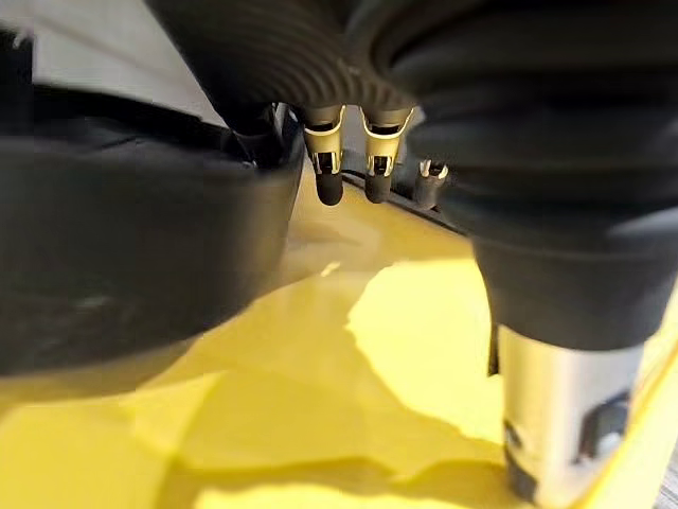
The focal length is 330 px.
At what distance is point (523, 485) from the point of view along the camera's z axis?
82 millimetres

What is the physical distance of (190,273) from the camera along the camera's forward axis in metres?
0.147

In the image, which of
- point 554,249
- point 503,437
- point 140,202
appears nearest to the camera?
point 554,249

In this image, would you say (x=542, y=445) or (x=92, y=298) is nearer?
(x=542, y=445)

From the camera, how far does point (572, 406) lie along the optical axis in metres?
0.068

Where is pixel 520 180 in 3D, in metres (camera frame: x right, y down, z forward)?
(0.029, -0.015, 0.055)

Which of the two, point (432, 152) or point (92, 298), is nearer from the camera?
point (432, 152)

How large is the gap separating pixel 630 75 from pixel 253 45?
0.225 ft

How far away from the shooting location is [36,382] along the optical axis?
5.14 inches

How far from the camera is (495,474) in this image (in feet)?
0.381

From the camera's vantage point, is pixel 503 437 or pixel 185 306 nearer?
pixel 503 437

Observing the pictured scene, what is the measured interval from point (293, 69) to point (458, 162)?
0.154 feet

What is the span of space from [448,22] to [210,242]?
12.0 centimetres

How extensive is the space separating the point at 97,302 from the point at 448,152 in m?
0.141

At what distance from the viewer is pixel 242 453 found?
0.120 metres

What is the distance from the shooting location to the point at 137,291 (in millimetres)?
139

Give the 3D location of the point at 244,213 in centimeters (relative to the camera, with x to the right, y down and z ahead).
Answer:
(-4.3, -2.5, 13.9)

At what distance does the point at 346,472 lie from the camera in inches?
4.61

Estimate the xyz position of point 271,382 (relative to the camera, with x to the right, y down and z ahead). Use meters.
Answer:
(-0.033, 0.048, 0.146)

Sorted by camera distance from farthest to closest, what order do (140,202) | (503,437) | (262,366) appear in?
(262,366) → (140,202) → (503,437)

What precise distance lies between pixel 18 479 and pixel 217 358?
0.240ft

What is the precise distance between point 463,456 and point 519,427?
59mm

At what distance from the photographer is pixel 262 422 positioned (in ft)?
0.426
